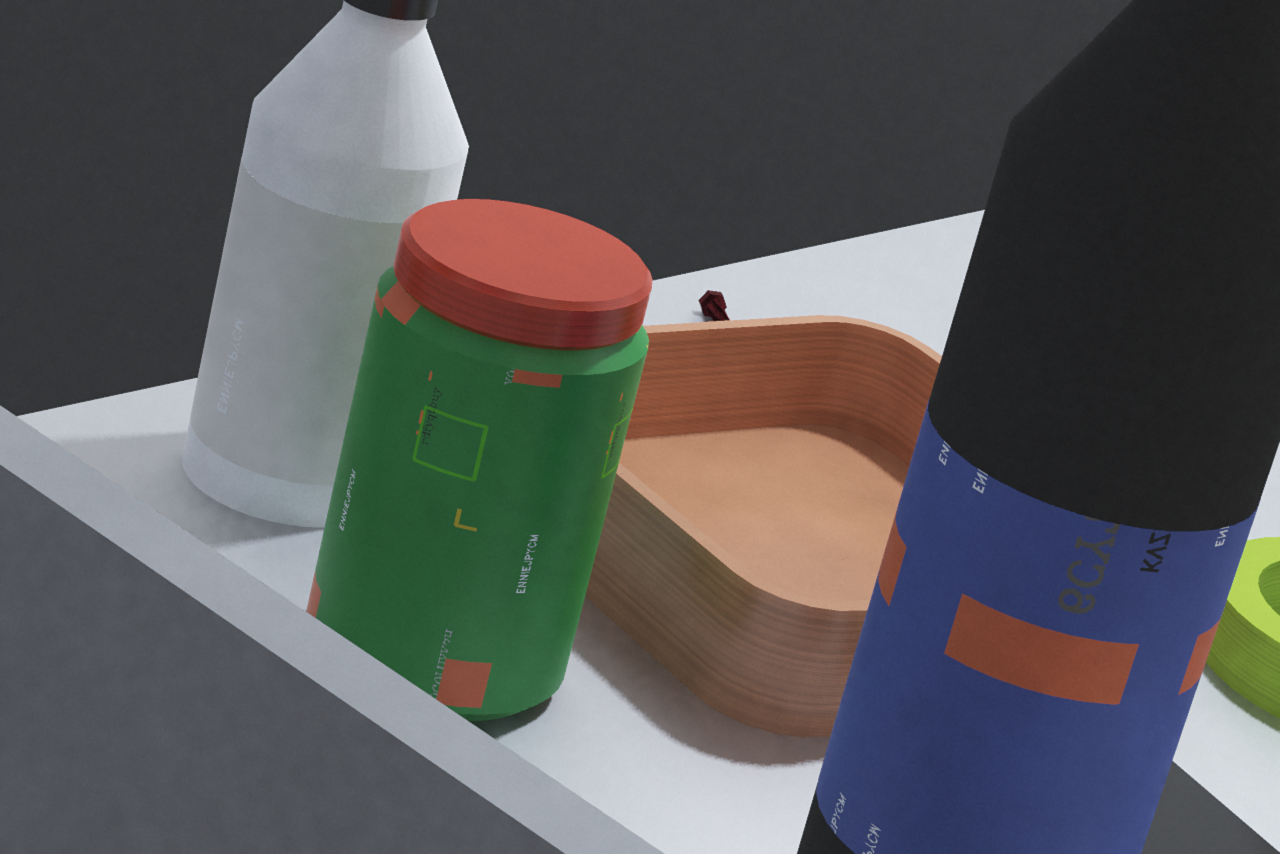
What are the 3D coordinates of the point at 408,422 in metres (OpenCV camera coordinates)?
(-0.064, -0.001, 0.982)

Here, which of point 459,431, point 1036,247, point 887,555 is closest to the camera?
point 1036,247

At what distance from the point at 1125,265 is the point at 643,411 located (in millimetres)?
396

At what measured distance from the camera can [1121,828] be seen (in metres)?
0.913

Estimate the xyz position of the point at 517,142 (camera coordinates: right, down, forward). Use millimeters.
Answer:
(-122, -283, 3511)

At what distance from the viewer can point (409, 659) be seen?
39.57 inches

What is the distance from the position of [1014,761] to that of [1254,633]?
0.911ft

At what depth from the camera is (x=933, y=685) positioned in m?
0.896

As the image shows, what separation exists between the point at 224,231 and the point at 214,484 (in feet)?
6.690

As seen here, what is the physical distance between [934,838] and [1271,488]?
0.454 metres

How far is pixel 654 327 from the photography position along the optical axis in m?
1.208

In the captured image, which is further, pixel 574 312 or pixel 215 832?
pixel 574 312

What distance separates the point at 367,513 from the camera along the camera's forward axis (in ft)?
3.277

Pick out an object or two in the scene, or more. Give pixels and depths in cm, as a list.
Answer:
- bolt (714, 305): 134.0 cm

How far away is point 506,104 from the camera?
360.6 cm

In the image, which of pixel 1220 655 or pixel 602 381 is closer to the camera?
pixel 602 381

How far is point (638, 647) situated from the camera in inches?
42.84

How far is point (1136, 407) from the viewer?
85.3 cm
